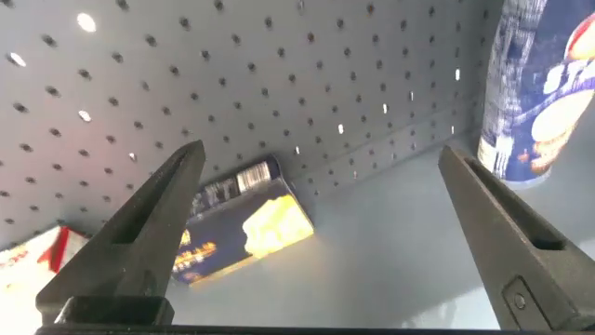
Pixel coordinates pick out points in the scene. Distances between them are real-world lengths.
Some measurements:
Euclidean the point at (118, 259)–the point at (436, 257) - 28.3 centimeters
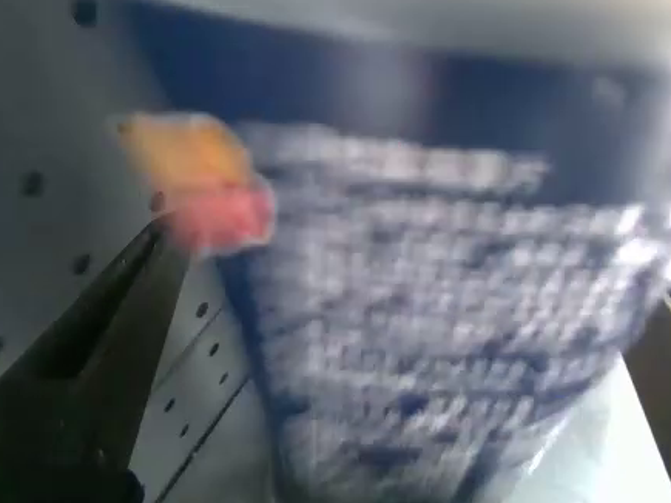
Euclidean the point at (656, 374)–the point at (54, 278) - 12.1 centimeters
